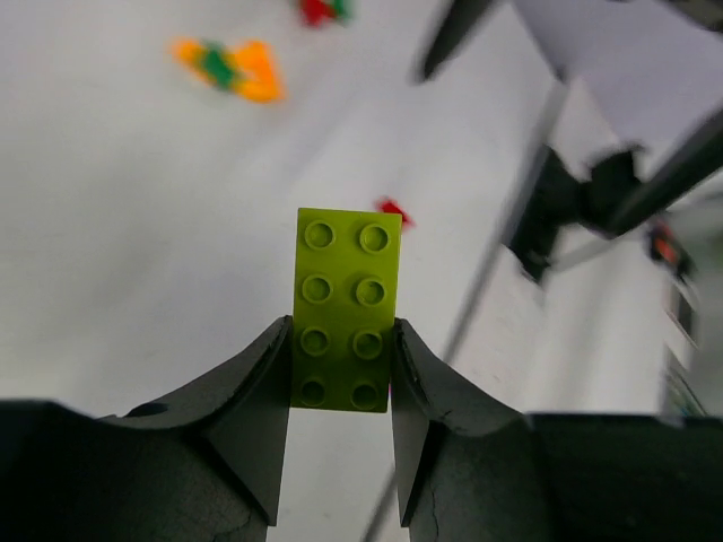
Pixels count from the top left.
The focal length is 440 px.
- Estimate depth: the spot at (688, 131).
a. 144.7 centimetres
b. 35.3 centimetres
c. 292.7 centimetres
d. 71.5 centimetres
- d
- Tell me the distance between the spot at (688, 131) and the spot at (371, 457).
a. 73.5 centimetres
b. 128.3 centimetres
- a
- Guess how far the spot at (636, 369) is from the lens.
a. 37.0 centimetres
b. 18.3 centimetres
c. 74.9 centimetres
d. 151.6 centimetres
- c
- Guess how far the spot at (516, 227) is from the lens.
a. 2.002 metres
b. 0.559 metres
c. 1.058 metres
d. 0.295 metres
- b
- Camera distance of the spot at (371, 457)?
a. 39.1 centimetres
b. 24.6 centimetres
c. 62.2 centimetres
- a
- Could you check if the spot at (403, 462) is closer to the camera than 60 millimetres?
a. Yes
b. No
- b
